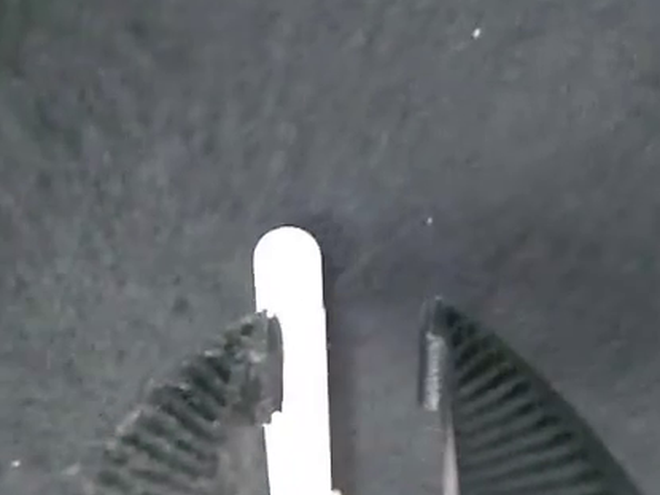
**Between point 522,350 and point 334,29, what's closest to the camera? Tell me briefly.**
Of point 522,350 and point 334,29, the one in front from the camera's view is point 334,29.

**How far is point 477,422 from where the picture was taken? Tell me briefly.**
From the lens, point 477,422 is about 10.0 centimeters away.

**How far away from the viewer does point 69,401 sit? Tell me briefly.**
Point 69,401 lies at roughly 14.5 centimeters from the camera.

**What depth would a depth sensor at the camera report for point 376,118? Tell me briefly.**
The camera sees point 376,118 at a depth of 12.2 centimeters.

